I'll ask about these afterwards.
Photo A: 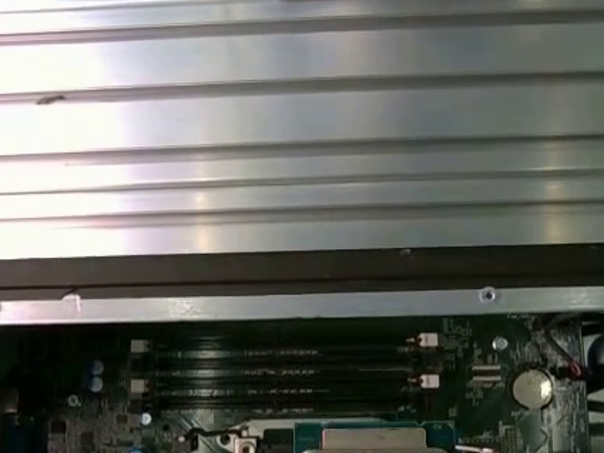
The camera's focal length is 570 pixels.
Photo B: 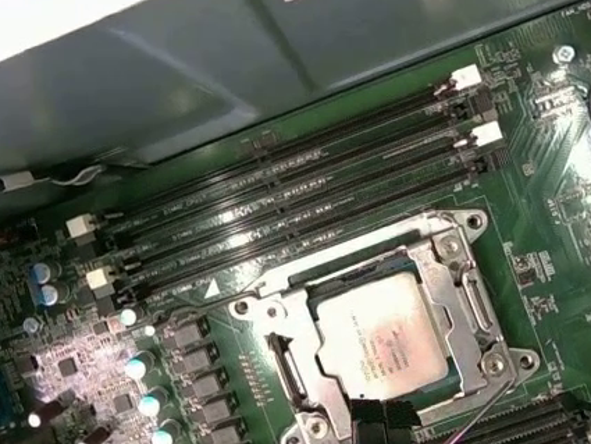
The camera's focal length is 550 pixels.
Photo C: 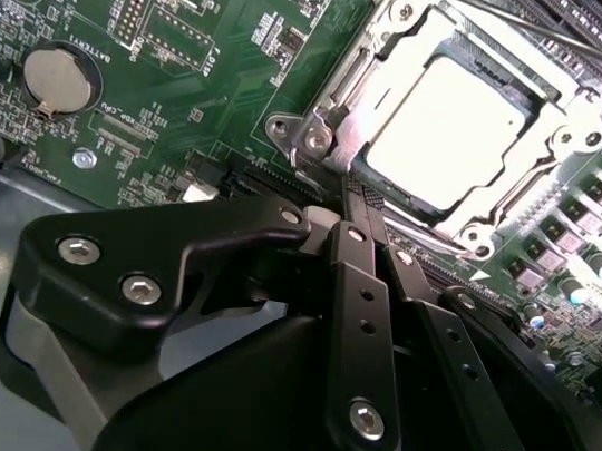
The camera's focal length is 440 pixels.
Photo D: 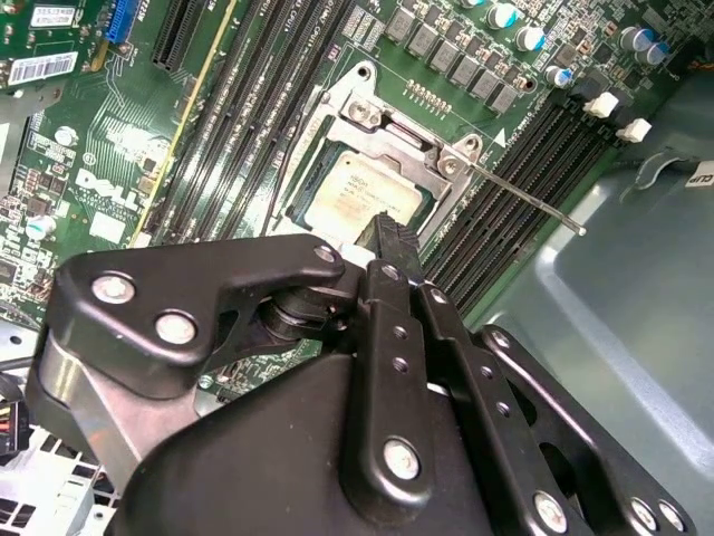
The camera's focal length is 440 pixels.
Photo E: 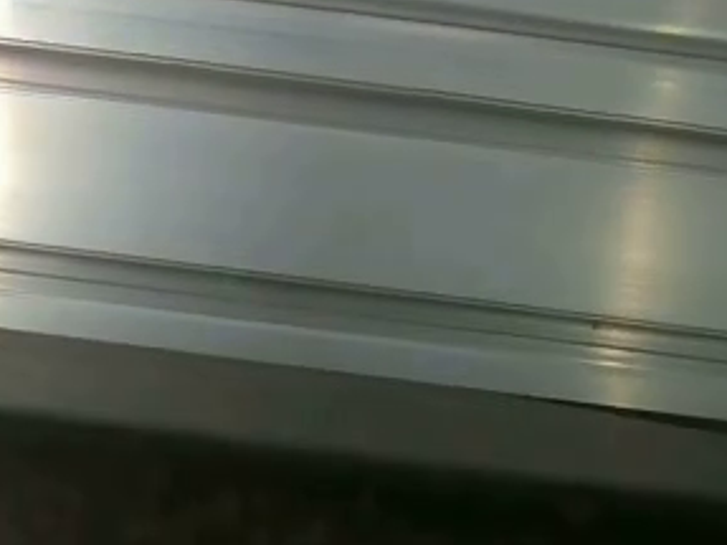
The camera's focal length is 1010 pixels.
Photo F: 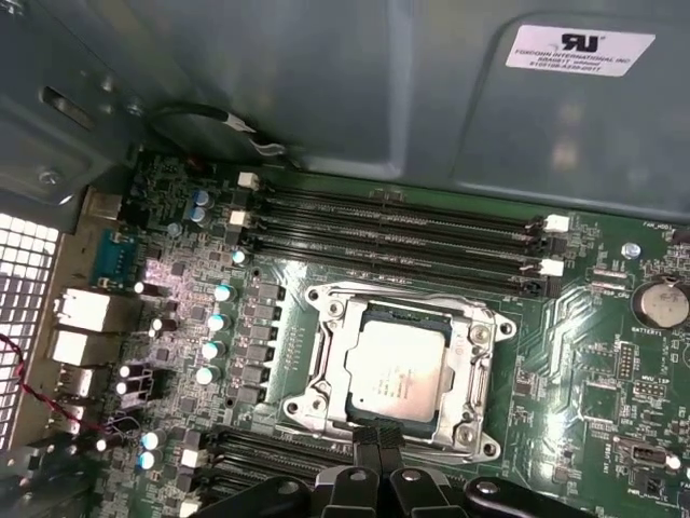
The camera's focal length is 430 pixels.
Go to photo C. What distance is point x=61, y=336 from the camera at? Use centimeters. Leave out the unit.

7.2

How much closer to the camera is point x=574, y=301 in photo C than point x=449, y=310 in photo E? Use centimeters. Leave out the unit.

4.0

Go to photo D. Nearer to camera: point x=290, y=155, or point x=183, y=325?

point x=183, y=325

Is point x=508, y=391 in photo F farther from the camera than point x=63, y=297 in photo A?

Yes.

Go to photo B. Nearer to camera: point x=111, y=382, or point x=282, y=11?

point x=282, y=11

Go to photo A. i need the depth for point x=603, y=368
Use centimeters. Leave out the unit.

29.0

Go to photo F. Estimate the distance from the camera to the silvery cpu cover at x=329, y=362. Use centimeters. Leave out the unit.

20.4

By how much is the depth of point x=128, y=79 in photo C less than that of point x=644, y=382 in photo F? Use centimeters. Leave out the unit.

4.8

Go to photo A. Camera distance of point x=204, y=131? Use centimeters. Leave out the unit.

34.9

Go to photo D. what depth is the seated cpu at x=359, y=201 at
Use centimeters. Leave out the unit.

19.4

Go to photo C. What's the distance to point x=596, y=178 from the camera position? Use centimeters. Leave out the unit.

15.7

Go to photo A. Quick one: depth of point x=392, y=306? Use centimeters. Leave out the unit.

15.0

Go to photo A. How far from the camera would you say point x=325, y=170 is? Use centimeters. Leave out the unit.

33.7

